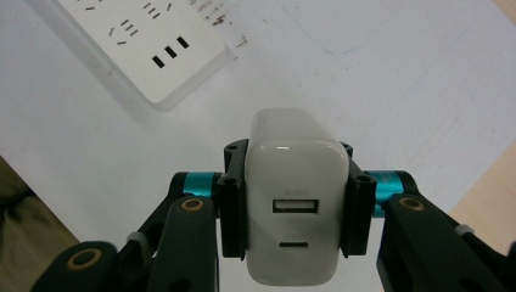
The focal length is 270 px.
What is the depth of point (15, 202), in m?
0.35
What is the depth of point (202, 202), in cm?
7.1
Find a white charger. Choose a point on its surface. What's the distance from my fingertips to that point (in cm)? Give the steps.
Where the fingertips would meet: at (278, 161), depth ≈ 11.2 cm
White charger: at (296, 170), depth ≈ 7.6 cm
Ahead = object depth - fingertip depth = 7.6 - 11.2 = -3.6 cm
Right of the fingertips ≈ 0.2 cm
Down from the fingertips ≈ 0.1 cm
Total distance = √(ahead² + right² + down²) = √((-3.6)² + 0.2² + 0.1²) = 3.6 cm
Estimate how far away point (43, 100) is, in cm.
24.7
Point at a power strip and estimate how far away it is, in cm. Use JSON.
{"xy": [163, 48], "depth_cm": 23.4}
